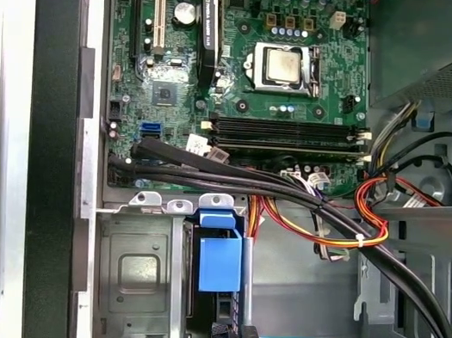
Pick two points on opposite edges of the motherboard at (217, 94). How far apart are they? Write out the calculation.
Actual size: about 24.6 cm
Edge pixels: (108, 94), (366, 94)
Size in the image = 366 - 108 = 258 px
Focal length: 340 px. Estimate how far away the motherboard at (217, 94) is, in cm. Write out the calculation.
Distance from the camera = focal length * actual size / size in the image = 340 * 24.6 / 258 = 32.4 cm
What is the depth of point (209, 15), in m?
0.246
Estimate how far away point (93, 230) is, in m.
0.150
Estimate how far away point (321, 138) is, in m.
0.318
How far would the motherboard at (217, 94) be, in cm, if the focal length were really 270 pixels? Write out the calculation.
Distance from the camera = focal length * actual size / size in the image = 270 * 24.6 / 258 = 25.7 cm
